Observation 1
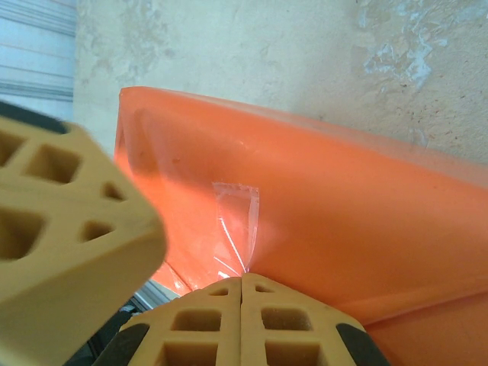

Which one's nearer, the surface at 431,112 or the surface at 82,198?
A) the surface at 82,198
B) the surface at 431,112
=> A)
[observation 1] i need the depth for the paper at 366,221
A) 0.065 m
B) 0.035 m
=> A)
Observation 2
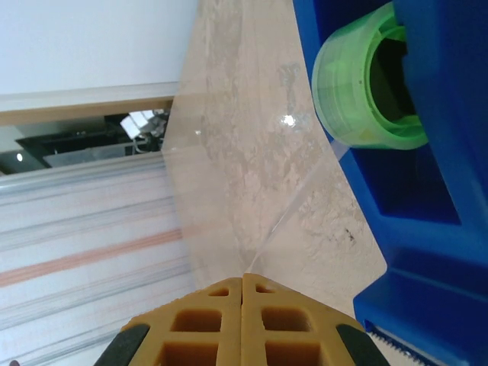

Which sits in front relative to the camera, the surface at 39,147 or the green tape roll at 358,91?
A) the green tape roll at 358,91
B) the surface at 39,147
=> A)
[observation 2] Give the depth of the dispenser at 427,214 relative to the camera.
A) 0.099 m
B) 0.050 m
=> A)
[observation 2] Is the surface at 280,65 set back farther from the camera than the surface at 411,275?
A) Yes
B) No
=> A)
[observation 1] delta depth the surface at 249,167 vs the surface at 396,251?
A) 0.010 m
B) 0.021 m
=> B)
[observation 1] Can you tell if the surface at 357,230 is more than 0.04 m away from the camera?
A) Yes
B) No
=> A)
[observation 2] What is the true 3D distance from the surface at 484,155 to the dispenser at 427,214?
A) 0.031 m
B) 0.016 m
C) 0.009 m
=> A)
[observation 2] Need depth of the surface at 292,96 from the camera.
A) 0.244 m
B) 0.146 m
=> A)
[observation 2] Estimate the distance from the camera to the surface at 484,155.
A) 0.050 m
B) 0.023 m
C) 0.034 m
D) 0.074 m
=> D)
